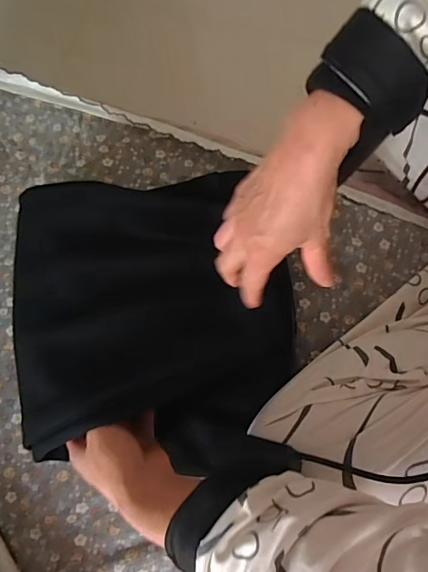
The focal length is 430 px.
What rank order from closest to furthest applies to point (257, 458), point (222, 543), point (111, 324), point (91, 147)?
point (222, 543) → point (257, 458) → point (111, 324) → point (91, 147)

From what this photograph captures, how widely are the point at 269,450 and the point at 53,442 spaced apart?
20.5 centimetres

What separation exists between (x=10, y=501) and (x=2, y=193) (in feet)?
1.164

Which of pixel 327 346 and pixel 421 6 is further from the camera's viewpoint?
pixel 327 346

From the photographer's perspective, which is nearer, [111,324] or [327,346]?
[111,324]

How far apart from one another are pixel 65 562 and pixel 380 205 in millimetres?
534

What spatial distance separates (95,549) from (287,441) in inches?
9.89

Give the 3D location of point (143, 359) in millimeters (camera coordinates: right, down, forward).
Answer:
(-64, 74, 398)

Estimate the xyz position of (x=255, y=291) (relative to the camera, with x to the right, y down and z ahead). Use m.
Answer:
(0.038, 0.010, 0.377)

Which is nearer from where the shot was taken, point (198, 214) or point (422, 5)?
point (422, 5)

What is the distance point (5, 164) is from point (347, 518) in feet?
1.782

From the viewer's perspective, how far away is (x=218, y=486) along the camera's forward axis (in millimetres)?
286

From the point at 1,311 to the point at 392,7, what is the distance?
462 mm

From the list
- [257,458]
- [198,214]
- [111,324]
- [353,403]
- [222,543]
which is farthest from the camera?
[198,214]

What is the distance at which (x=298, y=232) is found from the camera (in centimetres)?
32.7

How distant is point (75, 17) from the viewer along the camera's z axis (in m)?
1.686

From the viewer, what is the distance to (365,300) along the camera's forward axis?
476mm

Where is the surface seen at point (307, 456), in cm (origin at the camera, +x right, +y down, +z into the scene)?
(7.3, 13.5, 31.6)

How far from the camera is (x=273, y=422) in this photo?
36.8cm

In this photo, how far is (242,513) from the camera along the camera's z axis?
263 millimetres

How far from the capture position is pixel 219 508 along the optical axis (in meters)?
0.268

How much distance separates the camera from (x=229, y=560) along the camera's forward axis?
0.806ft

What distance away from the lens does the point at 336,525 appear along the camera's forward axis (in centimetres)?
23.3
